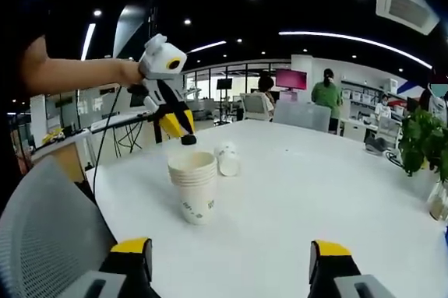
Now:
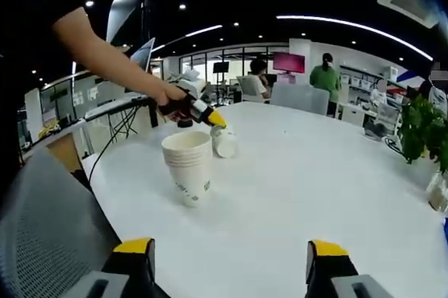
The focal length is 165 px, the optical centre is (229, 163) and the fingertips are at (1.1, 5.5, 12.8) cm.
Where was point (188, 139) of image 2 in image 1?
[193, 160]
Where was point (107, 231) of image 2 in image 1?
[111, 243]
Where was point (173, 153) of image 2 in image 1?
[178, 173]
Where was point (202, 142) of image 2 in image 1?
[208, 163]
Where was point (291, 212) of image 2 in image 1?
[291, 227]
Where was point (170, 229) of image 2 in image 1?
[172, 244]
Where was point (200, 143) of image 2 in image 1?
[205, 163]
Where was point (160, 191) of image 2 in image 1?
[164, 206]
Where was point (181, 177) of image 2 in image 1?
[186, 195]
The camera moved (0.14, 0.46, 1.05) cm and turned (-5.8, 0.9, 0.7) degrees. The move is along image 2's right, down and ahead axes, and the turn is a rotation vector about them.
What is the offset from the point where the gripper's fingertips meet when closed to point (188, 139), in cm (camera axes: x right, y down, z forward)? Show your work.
Same point in image 1: (193, 160)
Lens distortion: small
Corrected for the turn = (193, 160) rotated by (5.8, -0.9, -0.7) degrees = (190, 144)
Shift in y = 144 - 139 = 5 px, too small to triangulate
Depth ≈ 25.6 cm
Right of the camera ≈ -6.7 cm
Down from the camera ≈ -3.8 cm
From the fingertips = (right, down, depth) - fingertips = (-6.7, -3.8, 25.6) - (1.1, 5.5, 12.8) = (-7.8, -9.3, 12.8) cm
Between the fingers? no
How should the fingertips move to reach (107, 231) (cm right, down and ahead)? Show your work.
Same point in image 1: (111, 243)
Lens distortion: too large to triangulate
Depth ≈ 21.2 cm
Right of the camera ≈ -21.8 cm
Down from the camera ≈ 12.1 cm
From the fingertips = (right, down, depth) - fingertips = (-21.8, 12.1, 21.2) - (1.1, 5.5, 12.8) = (-22.9, 6.6, 8.4) cm
Between the fingers? no
